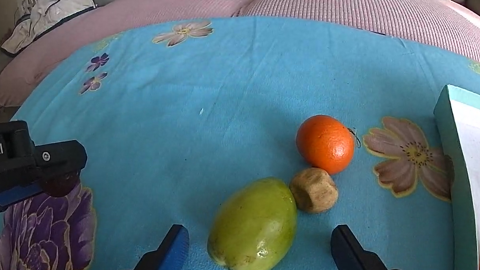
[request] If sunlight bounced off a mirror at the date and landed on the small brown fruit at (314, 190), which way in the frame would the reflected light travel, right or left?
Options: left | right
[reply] right
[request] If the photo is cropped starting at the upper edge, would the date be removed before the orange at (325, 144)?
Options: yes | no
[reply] no
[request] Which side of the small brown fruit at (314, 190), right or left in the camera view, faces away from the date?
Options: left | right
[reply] right
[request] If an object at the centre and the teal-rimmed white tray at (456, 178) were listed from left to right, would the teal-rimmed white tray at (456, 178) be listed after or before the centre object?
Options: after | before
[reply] after
